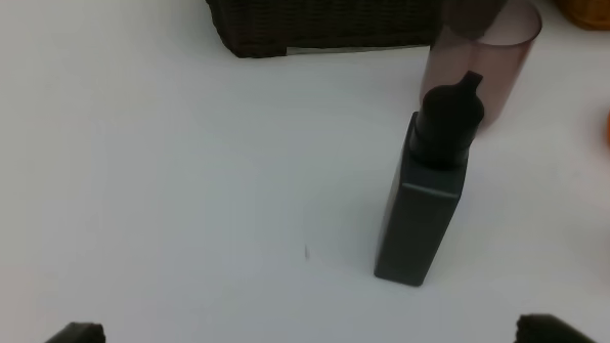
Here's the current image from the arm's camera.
If the camera's axes are x right, y down, z forward, what are the coordinates of the mauve cup relative to the camera, in centimeters? (14.6, -11.8, 46.4)
